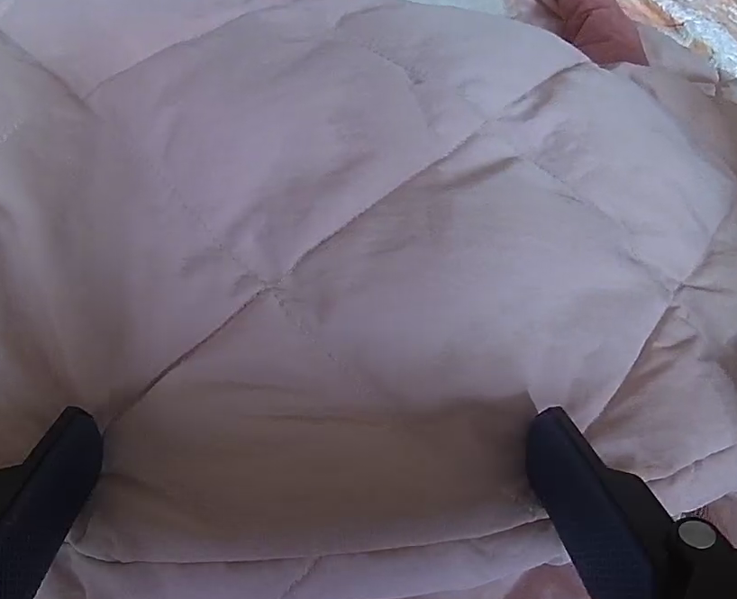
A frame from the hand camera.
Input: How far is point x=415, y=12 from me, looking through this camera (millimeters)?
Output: ~161 millimeters
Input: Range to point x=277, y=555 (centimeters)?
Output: ~9.3 centimeters
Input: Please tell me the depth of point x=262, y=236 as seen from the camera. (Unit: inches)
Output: ~4.4 inches
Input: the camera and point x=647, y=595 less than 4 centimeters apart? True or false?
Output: false
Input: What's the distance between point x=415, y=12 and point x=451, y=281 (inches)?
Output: ~3.9 inches
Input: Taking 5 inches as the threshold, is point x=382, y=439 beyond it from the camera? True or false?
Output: false
